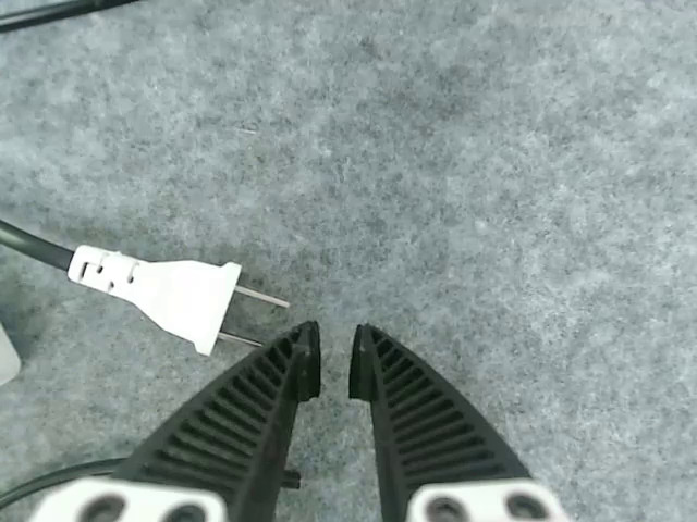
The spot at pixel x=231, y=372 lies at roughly 104 millimetres from the camera.
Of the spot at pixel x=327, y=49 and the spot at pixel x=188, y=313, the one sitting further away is the spot at pixel x=327, y=49.
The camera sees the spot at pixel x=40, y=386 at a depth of 130 millimetres.
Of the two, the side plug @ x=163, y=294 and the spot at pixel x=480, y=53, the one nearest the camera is the side plug @ x=163, y=294.
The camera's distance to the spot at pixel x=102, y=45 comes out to 138 millimetres.
